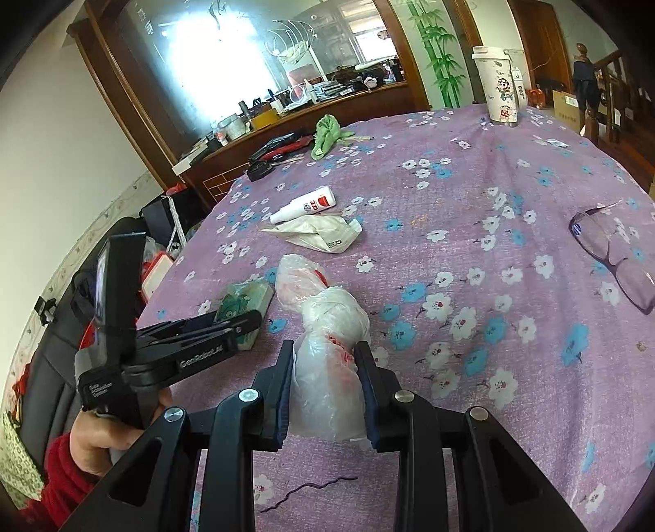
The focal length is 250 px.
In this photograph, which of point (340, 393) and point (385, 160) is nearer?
point (340, 393)

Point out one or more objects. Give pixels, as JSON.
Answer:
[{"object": "dark twist tie", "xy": [308, 485]}, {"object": "crumpled clear plastic bag", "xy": [327, 327]}]

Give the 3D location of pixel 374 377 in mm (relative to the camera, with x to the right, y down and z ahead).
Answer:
(19, 35, 85)

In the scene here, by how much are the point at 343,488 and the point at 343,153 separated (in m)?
0.56

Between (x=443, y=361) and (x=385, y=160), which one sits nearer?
(x=443, y=361)

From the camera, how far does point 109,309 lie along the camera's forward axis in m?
0.11

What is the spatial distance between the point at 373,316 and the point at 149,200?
72.11 inches

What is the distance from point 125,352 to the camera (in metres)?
0.12

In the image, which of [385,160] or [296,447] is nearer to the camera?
[296,447]

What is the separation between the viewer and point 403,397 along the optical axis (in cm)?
7.4

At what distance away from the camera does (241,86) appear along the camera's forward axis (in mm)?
891

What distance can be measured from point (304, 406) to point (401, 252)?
0.617 ft

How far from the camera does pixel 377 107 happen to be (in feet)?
2.21

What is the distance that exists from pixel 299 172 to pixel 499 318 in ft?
1.55

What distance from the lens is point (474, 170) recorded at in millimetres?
283

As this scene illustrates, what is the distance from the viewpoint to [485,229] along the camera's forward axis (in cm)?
21.2

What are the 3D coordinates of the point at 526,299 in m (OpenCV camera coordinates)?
(0.160, 0.013, 0.150)

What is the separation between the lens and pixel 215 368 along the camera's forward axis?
0.760ft
